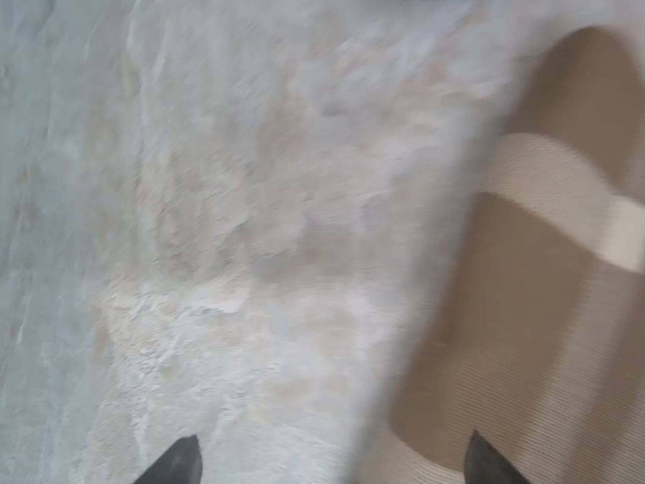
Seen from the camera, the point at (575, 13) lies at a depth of 19.5 cm.
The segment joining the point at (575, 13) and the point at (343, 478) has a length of 28.0 cm.
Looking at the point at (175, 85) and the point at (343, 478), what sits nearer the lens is the point at (343, 478).
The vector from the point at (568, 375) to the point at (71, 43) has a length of 35.8 cm.
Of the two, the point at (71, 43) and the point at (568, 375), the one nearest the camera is the point at (568, 375).
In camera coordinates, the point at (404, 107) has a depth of 20.3 cm.
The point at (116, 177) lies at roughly 22.5 cm from the camera.
